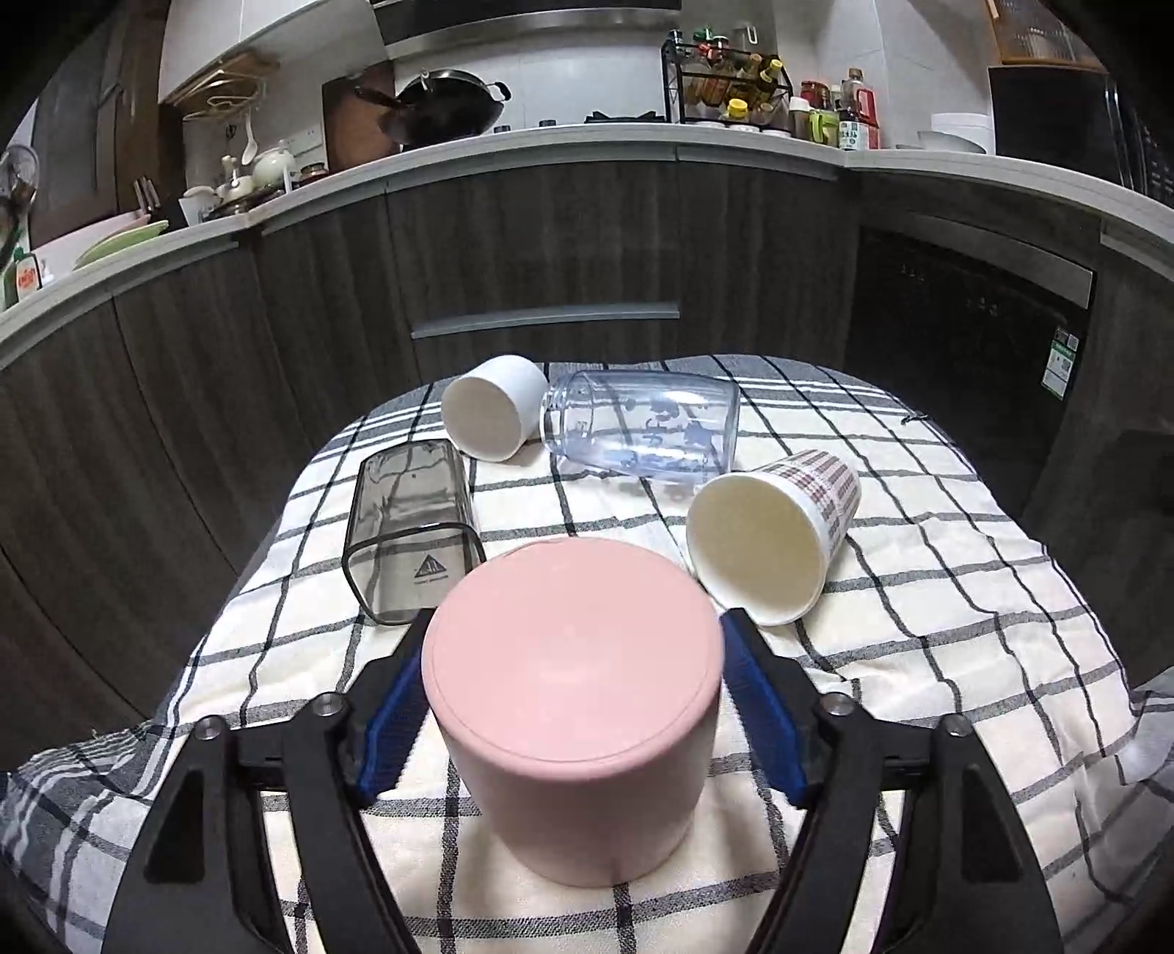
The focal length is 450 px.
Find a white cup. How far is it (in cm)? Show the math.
Position in the image: (490, 417)
Endpoints: (474, 367), (520, 448)
Apparent size = sqrt((520 - 474)^2 + (448 - 367)^2) = 93 px
Actual size: about 6.6 cm
Distance from the camera = focal length * actual size / apparent size = 450 * 6.6 / 93 = 31.9 cm
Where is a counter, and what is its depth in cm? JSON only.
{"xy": [588, 151], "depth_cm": 68.9}
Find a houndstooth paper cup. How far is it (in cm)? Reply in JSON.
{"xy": [771, 536], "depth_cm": 18.1}
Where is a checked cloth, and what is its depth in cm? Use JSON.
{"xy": [918, 588], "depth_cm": 20.2}
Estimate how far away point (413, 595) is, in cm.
22.7
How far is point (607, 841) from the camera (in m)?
0.08
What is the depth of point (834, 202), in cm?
70.3
